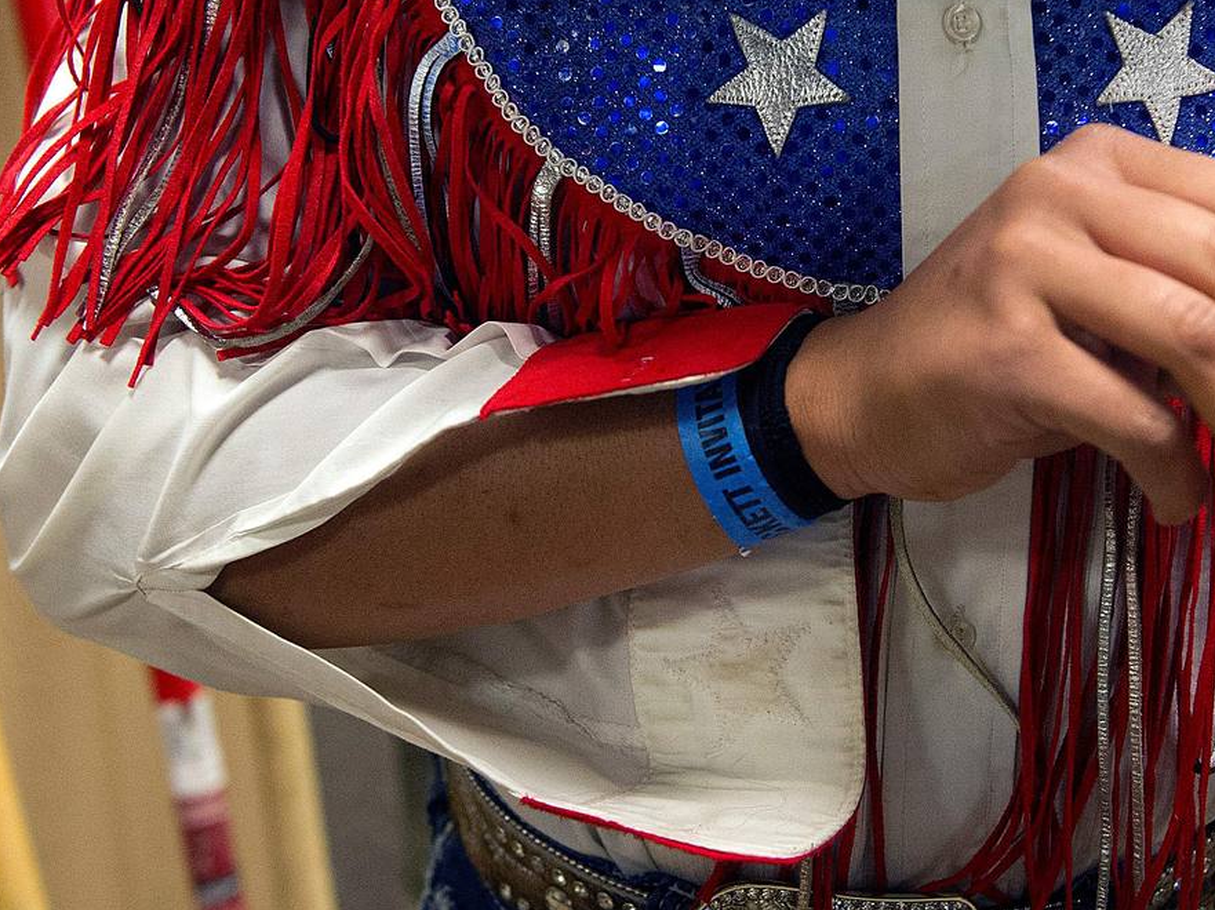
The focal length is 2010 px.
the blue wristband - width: 0.9 inches
